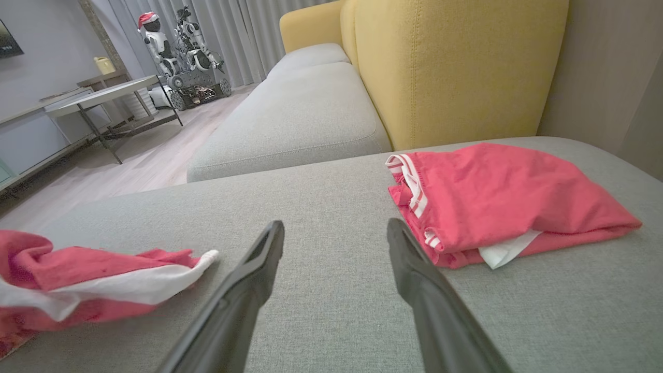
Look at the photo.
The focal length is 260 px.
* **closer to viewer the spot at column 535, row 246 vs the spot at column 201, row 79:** the spot at column 535, row 246
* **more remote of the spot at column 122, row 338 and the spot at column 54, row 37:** the spot at column 54, row 37
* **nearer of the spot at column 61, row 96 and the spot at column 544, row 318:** the spot at column 544, row 318
